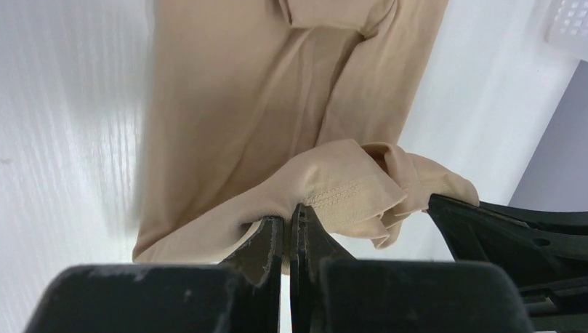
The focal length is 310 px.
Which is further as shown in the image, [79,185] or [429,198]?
[429,198]

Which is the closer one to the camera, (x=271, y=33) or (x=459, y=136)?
(x=271, y=33)

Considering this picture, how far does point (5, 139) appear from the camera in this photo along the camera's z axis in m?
0.173

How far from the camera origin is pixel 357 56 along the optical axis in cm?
27.2

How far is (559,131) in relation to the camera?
2.007 ft

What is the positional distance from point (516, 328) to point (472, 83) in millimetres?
423

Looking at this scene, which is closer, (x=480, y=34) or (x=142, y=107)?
(x=142, y=107)

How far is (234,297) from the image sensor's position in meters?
0.032

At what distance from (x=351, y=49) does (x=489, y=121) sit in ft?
0.967

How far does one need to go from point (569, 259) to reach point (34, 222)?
0.331m

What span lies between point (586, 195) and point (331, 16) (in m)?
0.667

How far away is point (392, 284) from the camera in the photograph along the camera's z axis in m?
0.032

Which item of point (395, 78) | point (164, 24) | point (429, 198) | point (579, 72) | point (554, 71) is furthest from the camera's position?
point (579, 72)

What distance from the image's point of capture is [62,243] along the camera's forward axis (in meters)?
0.212

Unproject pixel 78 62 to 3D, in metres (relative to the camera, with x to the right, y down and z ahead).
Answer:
(-0.120, -0.058, 0.175)

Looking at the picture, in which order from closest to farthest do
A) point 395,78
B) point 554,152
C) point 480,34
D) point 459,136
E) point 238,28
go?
point 238,28 < point 395,78 < point 480,34 < point 459,136 < point 554,152

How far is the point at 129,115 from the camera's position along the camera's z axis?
0.200 m

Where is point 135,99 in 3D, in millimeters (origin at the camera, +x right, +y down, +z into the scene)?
(-99, -42, 198)

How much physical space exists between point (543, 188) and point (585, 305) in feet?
1.929

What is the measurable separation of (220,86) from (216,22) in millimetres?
41

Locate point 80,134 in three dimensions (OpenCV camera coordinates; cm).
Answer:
(-13.0, -2.0, 19.1)

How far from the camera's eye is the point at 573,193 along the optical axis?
610 millimetres

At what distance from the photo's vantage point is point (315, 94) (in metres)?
0.267
